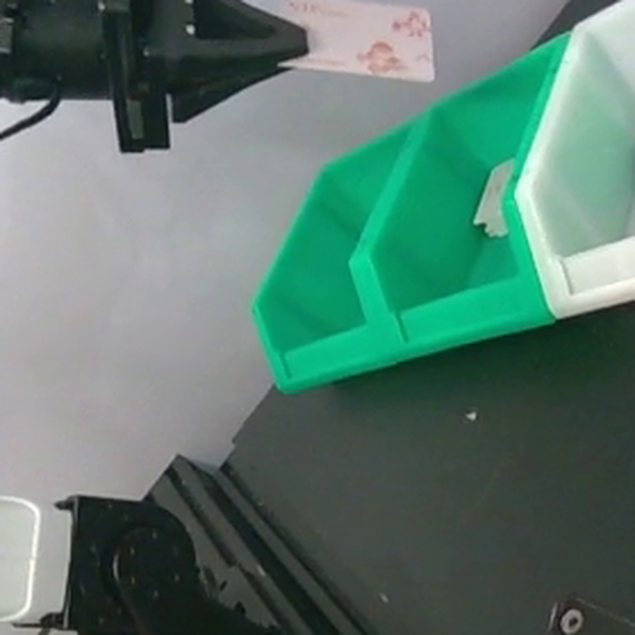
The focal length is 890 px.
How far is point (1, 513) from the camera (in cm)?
38.4
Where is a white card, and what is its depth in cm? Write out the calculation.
Location: (365, 39)
Opposite edges: (307, 33), (432, 46)
Span in the image = √((432 − 307)² + (46 − 33)²) = 126 px
Real span ≈ 6.8 cm
Distance from the camera = focal length × real span ÷ span in the image = 890 × 6.8 ÷ 126 = 48.0 cm
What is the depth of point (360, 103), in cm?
75.4
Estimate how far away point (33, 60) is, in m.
0.42
